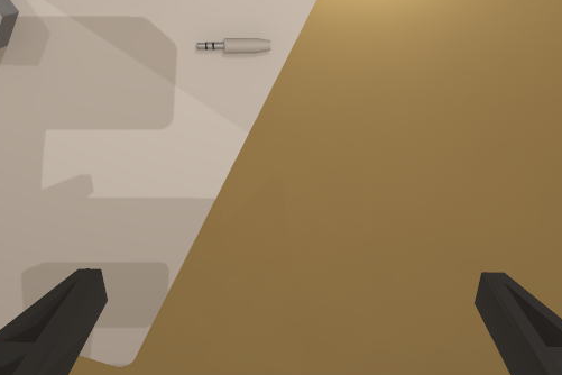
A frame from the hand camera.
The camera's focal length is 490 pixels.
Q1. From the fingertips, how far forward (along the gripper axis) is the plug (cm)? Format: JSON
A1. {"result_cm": 17.0}

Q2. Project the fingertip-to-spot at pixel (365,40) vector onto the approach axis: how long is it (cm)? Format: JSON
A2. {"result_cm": 18.0}

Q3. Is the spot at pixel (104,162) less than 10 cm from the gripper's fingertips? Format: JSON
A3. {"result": false}

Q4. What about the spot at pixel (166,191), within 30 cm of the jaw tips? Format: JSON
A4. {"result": true}

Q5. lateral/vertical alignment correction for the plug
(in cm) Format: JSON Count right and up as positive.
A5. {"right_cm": -2.7, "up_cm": 1.8}

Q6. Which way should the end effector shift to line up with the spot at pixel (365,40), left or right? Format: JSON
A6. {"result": "right"}

